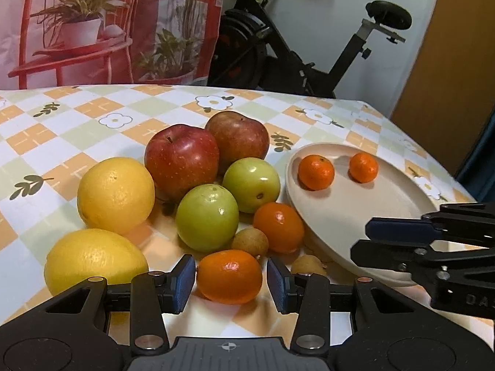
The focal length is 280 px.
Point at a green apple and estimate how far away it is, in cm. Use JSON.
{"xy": [207, 214], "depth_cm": 18.1}
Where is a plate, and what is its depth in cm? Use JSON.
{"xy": [337, 212], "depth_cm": 25.8}
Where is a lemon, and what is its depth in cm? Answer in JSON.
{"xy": [116, 198], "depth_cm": 16.7}
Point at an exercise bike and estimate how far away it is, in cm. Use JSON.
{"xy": [242, 63], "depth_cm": 127.9}
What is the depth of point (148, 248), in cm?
19.5
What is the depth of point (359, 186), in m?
0.297
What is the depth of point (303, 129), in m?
0.393
